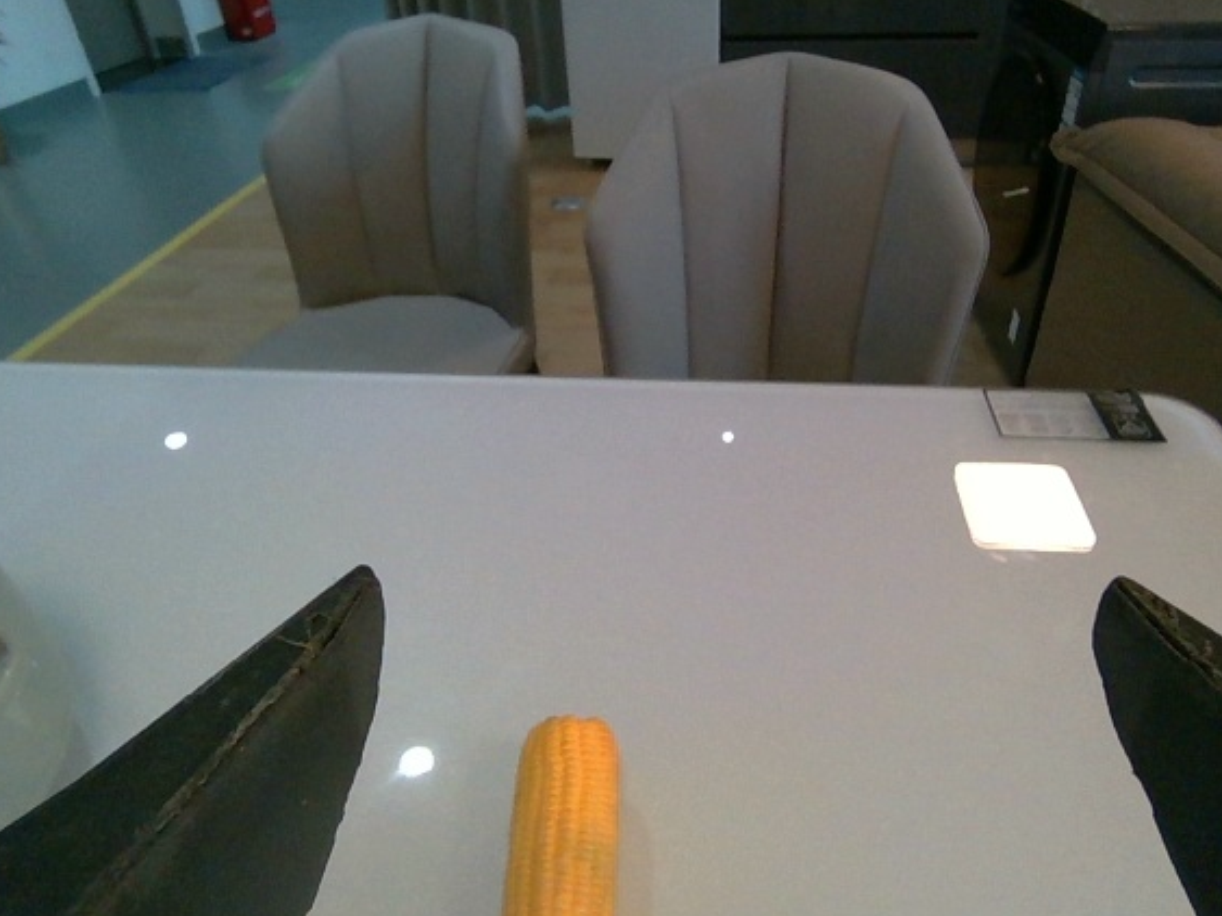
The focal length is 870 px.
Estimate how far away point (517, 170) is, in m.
1.37
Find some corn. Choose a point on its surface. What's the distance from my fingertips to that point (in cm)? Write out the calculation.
Where the fingertips would meet: at (734, 604), depth ~ 10.0 cm
Corn: at (563, 854), depth ~ 37.1 cm
Forward = object depth - fingertip depth = 37.1 - 10.0 = 27.1 cm
Right of the fingertips ~ -5.3 cm
Down from the fingertips ~ 16.9 cm
Straight-line distance = sqrt(forward**2 + right**2 + down**2) = sqrt(27.1**2 + (-5.3)**2 + 16.9**2) = 32.4 cm
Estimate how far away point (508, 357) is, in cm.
145.3
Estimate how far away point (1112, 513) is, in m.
0.67
